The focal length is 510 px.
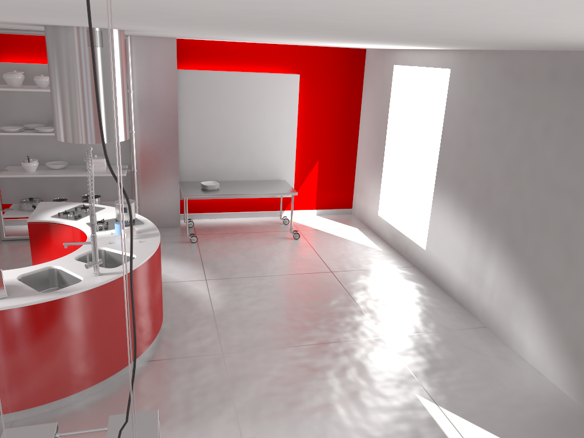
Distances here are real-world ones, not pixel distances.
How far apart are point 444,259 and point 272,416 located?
2.95 metres

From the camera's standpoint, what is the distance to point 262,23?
2345 mm

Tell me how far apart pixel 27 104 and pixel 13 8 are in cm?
479

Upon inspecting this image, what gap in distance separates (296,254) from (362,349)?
227cm

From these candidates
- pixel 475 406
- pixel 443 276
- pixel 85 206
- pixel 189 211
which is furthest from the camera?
pixel 189 211

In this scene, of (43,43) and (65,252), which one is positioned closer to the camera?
(65,252)

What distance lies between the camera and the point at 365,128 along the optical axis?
772cm

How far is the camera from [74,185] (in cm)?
687

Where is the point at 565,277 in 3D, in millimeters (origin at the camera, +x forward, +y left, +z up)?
(4003, -2164, -463)

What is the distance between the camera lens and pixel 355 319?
502cm

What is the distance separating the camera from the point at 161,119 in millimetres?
6815

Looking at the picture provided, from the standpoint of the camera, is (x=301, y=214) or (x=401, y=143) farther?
(x=301, y=214)

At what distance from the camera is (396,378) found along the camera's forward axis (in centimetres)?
413

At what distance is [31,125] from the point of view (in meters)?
6.39

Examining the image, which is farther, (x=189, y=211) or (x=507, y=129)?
(x=189, y=211)

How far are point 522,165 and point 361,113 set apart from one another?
3.73 m

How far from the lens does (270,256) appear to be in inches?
254

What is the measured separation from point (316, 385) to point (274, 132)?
424 centimetres

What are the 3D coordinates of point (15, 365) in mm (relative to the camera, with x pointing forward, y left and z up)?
(3312, 1813, -958)

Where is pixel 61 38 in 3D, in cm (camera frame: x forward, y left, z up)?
(411, 187, 147)

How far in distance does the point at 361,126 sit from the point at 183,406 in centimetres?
539

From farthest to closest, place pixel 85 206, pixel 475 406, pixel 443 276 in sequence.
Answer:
pixel 443 276 → pixel 85 206 → pixel 475 406

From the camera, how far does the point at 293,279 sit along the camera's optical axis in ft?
19.2
